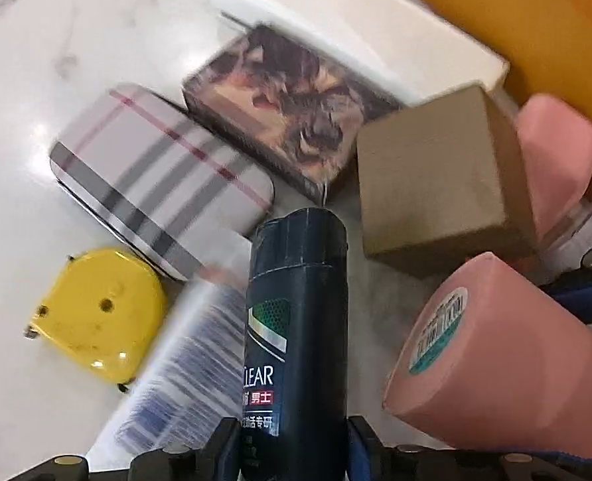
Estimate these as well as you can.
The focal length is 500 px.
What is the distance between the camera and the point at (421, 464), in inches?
The depth is 3.5 in.
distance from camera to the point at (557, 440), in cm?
The depth is 11.3 cm.
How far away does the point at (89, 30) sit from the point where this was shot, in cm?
26.5 cm.
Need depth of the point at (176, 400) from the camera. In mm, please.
The depth is 164 mm.
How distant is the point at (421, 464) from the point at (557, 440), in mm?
Straight line: 52 mm.
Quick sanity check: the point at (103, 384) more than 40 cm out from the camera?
no
